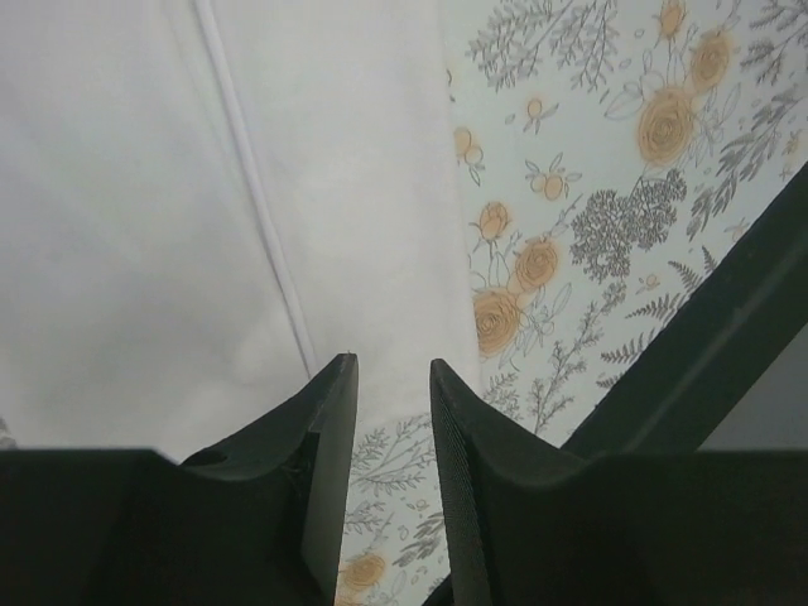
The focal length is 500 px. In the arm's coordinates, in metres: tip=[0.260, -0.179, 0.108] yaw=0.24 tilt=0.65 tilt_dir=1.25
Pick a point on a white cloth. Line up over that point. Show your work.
White cloth: at (229, 190)
Spot straight below the gripper: (316, 282)
Offset right in the picture ≈ -0.036 m
Offset up in the picture ≈ 0.044 m
Picture right, in the arm's axes = (cos(yaw), sin(yaw)) = (cos(0.24), sin(0.24)) = (0.971, 0.238)
Picture up, in the arm's axes = (-sin(yaw), cos(yaw)) = (-0.238, 0.971)
Move = offset right × picture right + offset up × picture up = -0.036 × (0.971, 0.238) + 0.044 × (-0.238, 0.971) = (-0.045, 0.034) m
Goal = tip + move = (0.260, -0.179) + (-0.045, 0.034) = (0.215, -0.145) m
Distance to move = √((-0.045)² + 0.034²) = 0.056 m
Lined up before moving (within 0.02 m)? 0.056 ≥ 0.02, so no
